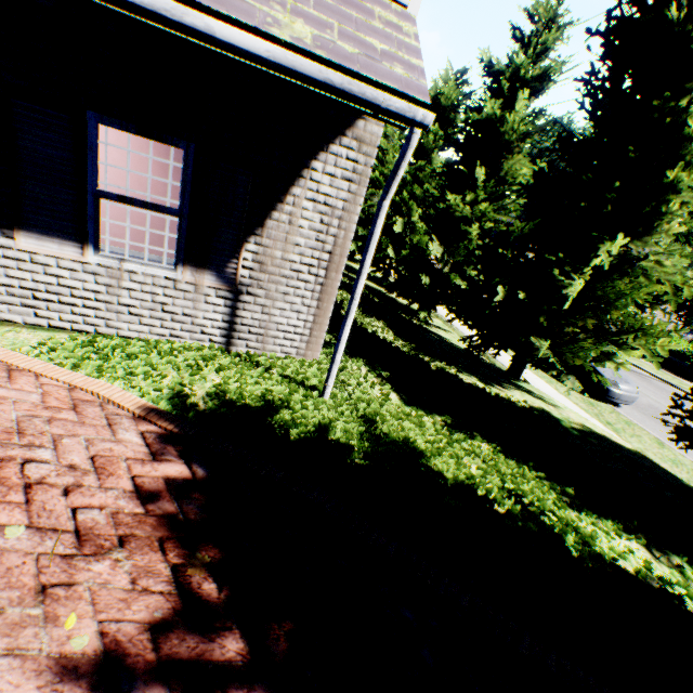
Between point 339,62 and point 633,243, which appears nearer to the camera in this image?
point 339,62

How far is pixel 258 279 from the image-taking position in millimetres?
4750

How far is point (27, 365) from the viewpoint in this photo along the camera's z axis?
3578 millimetres

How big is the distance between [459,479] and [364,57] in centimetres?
436

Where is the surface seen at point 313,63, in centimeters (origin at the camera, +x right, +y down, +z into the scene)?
(-25, -218, 267)

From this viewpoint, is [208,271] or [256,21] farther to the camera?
[208,271]

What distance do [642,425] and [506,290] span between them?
27.4ft

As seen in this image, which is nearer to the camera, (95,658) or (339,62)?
(95,658)

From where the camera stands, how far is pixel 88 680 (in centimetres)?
164

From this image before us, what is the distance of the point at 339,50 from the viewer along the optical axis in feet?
9.68

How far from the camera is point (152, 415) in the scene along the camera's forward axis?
3.34 m

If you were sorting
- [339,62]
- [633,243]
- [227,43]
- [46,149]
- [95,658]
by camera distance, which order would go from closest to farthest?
[95,658] < [227,43] < [339,62] < [46,149] < [633,243]

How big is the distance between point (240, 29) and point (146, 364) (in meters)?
3.47

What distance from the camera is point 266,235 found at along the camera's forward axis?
4.52 metres

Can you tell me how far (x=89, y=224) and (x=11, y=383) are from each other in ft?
6.26

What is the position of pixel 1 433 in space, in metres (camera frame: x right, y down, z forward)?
(-2.77, 0.70, 2.79)

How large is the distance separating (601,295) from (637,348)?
2.25 meters

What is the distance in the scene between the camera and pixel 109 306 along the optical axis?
447cm

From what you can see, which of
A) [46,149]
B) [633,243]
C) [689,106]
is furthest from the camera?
[633,243]

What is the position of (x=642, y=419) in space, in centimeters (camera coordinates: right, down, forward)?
(1033, 255, 1209)

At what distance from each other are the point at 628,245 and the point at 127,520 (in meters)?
10.3

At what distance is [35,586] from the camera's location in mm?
1925

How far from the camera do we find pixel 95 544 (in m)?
2.20
